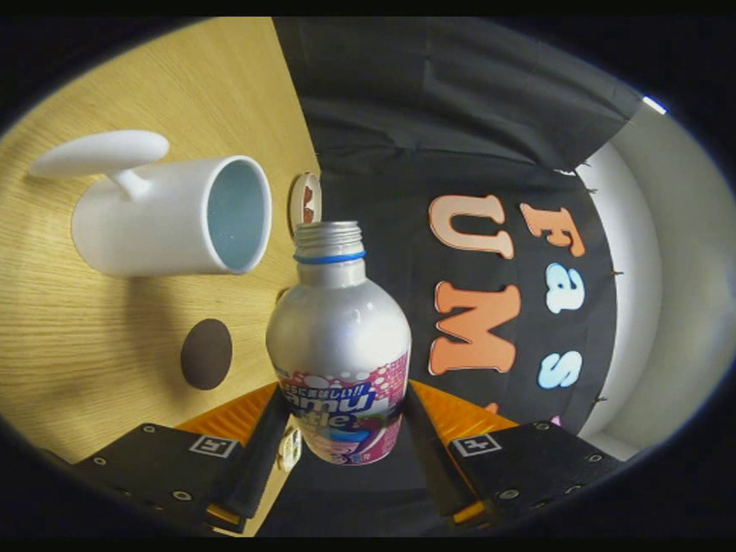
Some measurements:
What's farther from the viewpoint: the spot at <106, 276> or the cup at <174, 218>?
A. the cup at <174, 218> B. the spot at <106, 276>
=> B
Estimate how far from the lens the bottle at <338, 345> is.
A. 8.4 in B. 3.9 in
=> B
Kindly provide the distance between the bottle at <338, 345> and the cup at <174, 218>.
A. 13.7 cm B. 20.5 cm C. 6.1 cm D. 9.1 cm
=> D
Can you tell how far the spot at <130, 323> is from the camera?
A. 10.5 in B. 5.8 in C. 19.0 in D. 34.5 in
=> B
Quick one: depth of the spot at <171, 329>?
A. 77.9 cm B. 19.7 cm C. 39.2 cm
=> B
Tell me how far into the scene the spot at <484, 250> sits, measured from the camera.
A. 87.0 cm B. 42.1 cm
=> A
